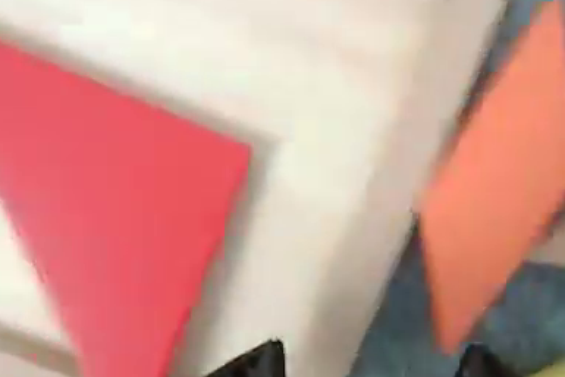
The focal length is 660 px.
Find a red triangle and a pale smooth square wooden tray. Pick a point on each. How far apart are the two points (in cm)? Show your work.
Red triangle: pixel (118, 192), depth ≈ 13.3 cm
Pale smooth square wooden tray: pixel (320, 33), depth ≈ 13.6 cm
Difference across the image ≈ 5.2 cm
Depth difference = 13.6 - 13.3 = 0.3 cm
Straight-line distance = sqrt(difference across the image^2 + depth difference^2) = sqrt(5.2^2 + 0.3^2) = 5.2 cm
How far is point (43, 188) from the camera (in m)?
0.13
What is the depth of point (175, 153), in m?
0.13
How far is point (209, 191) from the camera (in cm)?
13.5
